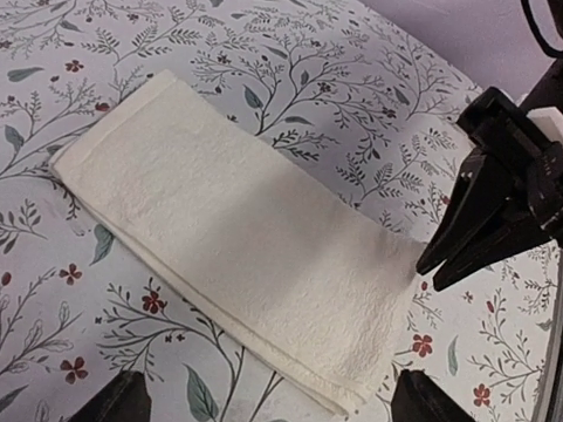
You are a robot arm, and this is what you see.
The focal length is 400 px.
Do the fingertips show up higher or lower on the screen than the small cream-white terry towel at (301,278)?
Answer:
In the shot, the fingertips appear lower than the small cream-white terry towel at (301,278).
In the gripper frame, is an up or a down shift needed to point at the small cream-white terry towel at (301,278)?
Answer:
Go down.
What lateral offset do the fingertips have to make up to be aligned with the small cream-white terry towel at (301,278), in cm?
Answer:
Probably 1.9 centimetres right.
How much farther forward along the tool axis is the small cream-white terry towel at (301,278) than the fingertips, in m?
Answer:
0.136 metres from the fingertips.
